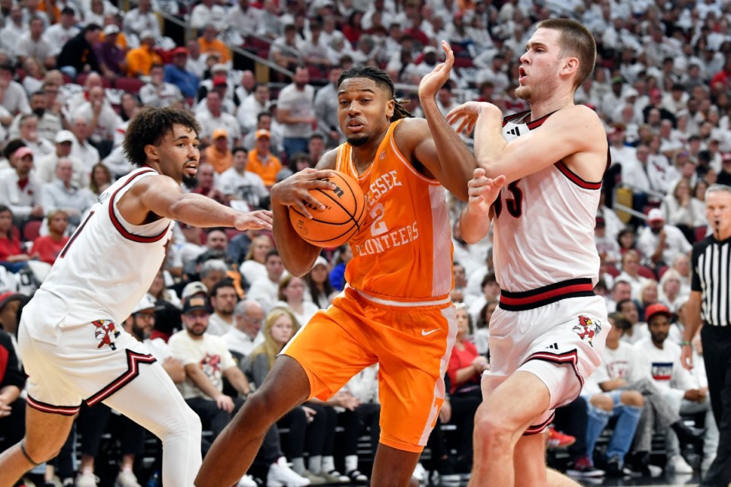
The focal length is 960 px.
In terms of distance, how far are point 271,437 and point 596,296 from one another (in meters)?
4.39

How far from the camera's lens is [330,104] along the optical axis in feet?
49.1

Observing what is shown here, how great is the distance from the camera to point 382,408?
4.90 m

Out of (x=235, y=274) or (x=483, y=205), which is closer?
(x=483, y=205)

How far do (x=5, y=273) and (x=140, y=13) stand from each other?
7746mm

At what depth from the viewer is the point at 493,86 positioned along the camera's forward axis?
54.8 ft

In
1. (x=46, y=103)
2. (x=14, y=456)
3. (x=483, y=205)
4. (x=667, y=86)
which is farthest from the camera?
(x=667, y=86)

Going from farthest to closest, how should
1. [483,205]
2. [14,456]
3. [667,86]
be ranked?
[667,86]
[14,456]
[483,205]

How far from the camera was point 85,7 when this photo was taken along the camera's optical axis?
15336 millimetres

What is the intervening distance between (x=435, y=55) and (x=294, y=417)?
1045cm

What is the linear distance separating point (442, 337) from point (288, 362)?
801 mm

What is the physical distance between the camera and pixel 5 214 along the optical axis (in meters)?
9.59

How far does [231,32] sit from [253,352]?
30.6ft

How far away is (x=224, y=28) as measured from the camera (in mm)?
16516

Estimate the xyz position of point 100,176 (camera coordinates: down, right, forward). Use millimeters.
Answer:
(-770, -3060, 11078)

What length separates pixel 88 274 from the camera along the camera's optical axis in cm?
515

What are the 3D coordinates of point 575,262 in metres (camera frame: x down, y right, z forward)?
(0.09, 0.96, 4.40)

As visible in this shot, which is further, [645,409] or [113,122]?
[113,122]

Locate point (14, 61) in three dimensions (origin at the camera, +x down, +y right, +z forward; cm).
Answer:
(-258, -495, 1353)

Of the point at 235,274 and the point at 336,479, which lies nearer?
the point at 336,479

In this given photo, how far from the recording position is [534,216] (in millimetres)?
4414

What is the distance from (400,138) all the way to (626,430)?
5674 mm

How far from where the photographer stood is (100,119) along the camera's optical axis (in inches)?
498
